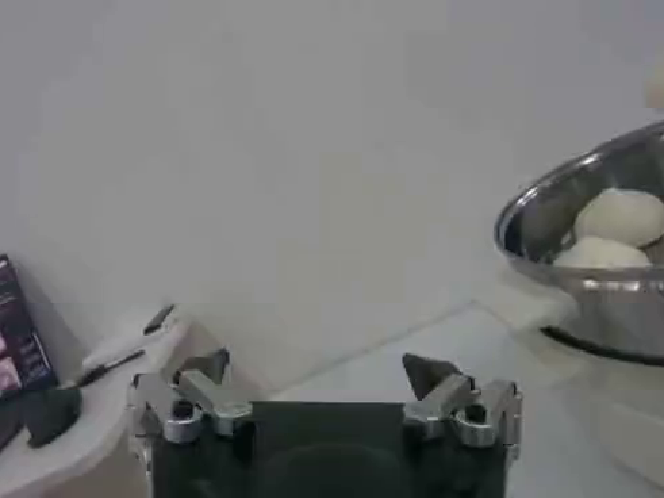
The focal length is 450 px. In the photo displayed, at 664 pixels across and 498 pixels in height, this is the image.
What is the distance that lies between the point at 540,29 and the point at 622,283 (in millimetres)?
493

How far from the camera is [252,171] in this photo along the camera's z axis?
715 millimetres

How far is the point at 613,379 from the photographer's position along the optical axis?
0.343m

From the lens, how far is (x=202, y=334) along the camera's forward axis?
2.625ft

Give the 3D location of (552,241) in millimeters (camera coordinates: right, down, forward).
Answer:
(226, -8, 479)

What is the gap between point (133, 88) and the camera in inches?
26.85

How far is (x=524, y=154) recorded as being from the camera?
2.300ft

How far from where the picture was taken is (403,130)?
0.693 m

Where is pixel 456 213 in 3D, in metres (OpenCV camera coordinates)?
(0.196, -0.057, 0.729)

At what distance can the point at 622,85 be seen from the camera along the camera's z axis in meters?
0.663

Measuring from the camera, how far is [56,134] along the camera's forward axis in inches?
27.68

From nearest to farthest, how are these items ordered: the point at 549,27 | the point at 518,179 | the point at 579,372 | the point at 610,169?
1. the point at 579,372
2. the point at 610,169
3. the point at 549,27
4. the point at 518,179

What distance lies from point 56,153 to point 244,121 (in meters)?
0.329

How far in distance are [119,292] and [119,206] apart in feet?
0.527

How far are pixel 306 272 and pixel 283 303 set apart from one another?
0.071 meters

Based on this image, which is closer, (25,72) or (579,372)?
(579,372)

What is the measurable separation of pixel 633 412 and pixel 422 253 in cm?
42.0

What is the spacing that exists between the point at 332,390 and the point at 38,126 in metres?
0.656

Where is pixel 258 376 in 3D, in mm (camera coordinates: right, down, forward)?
(-137, 238, 822)

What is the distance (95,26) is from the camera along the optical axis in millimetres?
658

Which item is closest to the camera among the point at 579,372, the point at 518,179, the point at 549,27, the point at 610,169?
the point at 579,372

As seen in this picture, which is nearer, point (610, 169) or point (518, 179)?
point (610, 169)

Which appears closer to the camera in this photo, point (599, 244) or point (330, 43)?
point (599, 244)
